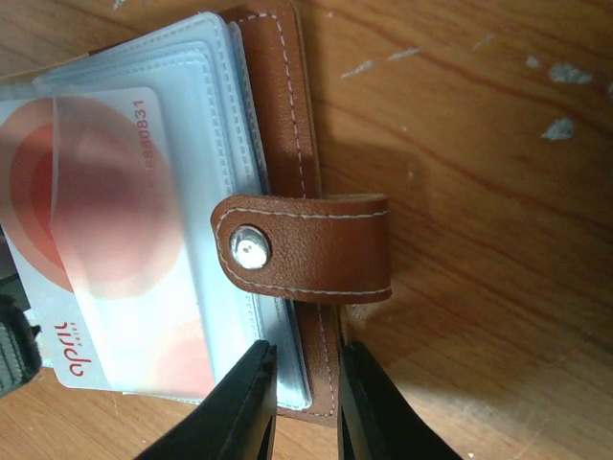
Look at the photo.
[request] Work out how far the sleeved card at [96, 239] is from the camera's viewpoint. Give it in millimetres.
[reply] About 94 millimetres.
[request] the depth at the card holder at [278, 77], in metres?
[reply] Roughly 0.076 metres.
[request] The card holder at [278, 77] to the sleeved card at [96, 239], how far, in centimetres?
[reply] I'd say 6.1 centimetres.
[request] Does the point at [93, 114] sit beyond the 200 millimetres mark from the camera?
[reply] nope
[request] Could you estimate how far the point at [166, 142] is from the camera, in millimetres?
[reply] Close to 83 millimetres.
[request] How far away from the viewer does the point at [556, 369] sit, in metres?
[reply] I'd estimate 0.077 metres.
